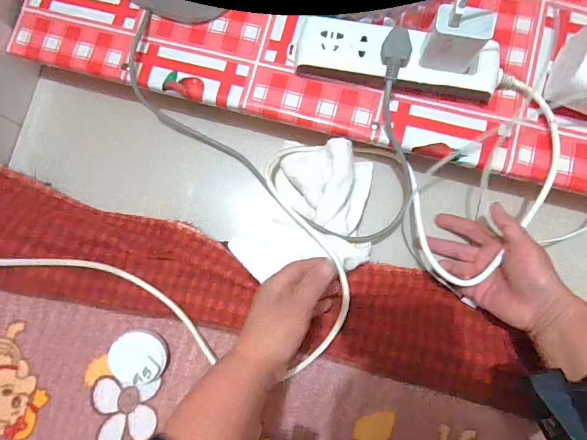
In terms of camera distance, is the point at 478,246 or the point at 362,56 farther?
the point at 478,246

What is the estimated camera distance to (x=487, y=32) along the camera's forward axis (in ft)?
1.06

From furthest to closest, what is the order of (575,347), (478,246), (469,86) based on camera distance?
(478,246) → (469,86) → (575,347)

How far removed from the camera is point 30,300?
15.62 inches

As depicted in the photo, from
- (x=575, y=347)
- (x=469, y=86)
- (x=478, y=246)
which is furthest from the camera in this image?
(x=478, y=246)

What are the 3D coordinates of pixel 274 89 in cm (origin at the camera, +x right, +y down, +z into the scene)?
(-2.1, -14.7, 41.5)

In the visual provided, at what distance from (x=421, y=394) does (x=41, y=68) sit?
62.2 cm

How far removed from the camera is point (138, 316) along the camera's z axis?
427mm

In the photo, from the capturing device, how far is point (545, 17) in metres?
0.41

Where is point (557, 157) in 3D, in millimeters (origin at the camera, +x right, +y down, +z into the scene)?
(274, -65, 383)

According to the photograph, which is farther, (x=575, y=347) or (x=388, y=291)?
(x=388, y=291)

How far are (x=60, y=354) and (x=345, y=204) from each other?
1.184 ft

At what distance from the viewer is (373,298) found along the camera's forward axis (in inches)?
16.90

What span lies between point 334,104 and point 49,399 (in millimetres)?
464

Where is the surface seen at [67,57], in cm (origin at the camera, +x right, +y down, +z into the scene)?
(-26.1, -18.7, 42.7)

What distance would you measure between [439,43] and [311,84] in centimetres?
13.7

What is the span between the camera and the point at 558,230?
0.47m

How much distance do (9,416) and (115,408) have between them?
11.1 cm

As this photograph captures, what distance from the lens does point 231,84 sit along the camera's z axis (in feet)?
1.37

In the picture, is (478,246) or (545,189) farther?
(478,246)

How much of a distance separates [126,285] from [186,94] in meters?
0.23

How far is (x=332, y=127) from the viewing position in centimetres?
41.0

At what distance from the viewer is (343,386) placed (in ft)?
1.40
